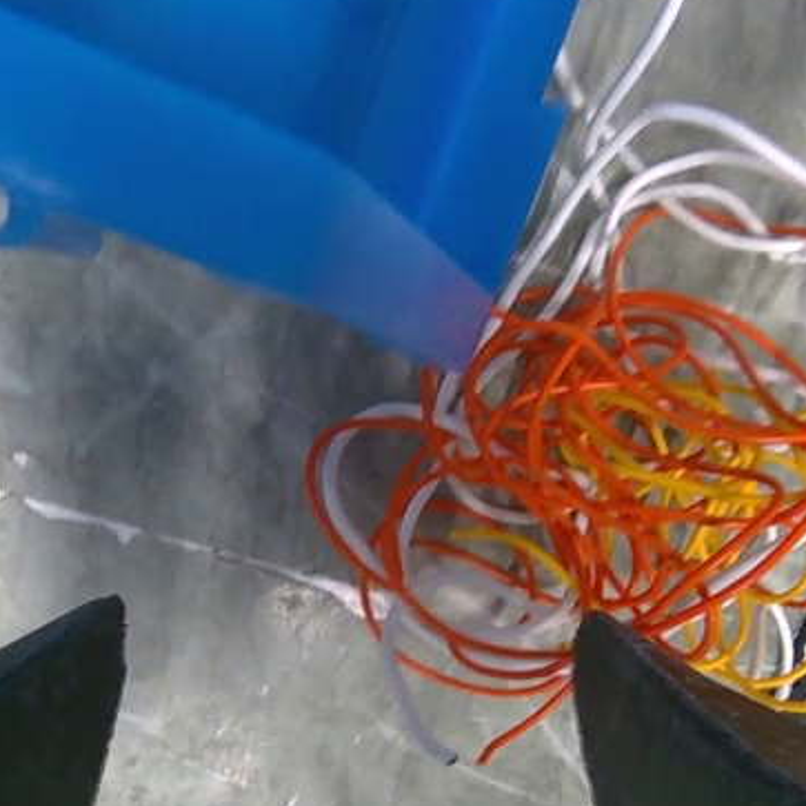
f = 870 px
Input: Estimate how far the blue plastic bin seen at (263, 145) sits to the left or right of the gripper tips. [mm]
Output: 2 mm left, approximately.
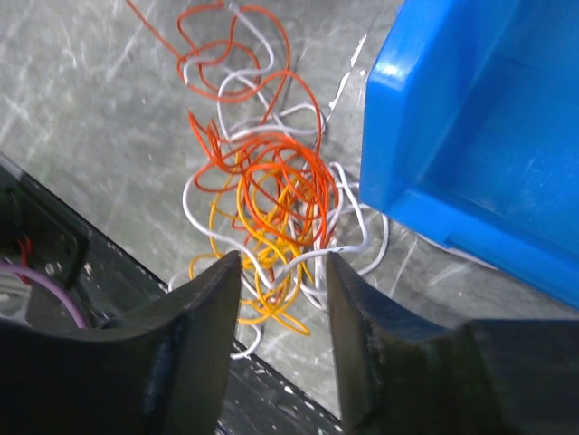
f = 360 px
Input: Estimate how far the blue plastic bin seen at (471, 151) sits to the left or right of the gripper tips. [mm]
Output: 95 mm right, approximately.
